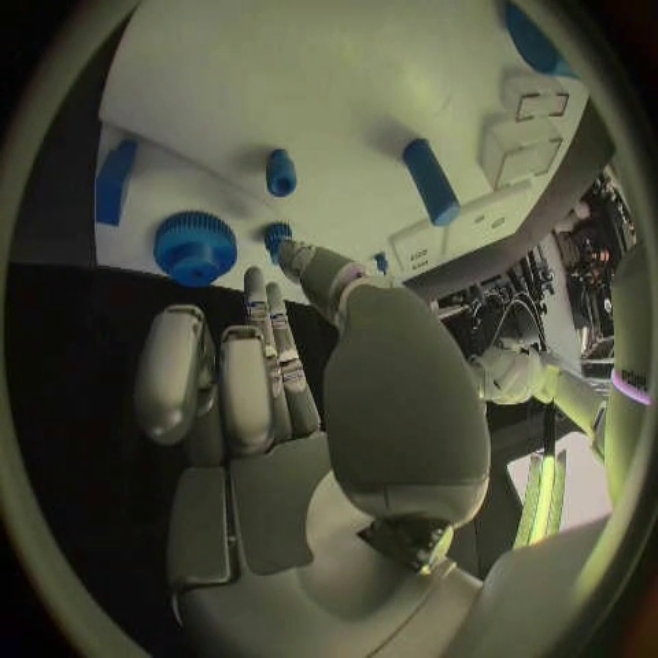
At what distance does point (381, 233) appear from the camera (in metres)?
0.17

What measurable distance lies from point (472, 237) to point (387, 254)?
0.13 m

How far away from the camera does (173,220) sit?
3.09 inches

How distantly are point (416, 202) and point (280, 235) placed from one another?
4.33 inches

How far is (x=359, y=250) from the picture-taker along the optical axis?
19.1 cm

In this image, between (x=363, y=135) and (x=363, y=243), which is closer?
(x=363, y=135)

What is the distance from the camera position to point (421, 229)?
0.16 m

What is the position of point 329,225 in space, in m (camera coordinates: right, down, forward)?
(0.004, -0.065, 0.135)

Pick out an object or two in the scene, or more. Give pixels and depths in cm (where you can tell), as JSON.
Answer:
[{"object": "blue gear", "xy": [196, 247], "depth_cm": 9.7}, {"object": "blue cylinder", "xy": [431, 180], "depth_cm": 7.2}, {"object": "blue block", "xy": [114, 183]}, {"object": "small blue stud", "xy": [280, 170], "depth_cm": 6.4}]

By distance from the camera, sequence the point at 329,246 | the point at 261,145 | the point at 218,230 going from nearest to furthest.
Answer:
the point at 261,145 < the point at 218,230 < the point at 329,246

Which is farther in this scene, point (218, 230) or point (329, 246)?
point (329, 246)

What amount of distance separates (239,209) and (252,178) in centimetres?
2.3

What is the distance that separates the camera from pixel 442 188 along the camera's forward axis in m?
0.07

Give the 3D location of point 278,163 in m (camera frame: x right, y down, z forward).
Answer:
(-0.019, -0.056, 0.064)

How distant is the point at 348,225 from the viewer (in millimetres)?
141

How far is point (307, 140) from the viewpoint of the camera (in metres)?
0.07

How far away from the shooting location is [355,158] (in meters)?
0.08

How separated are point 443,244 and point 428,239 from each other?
45mm
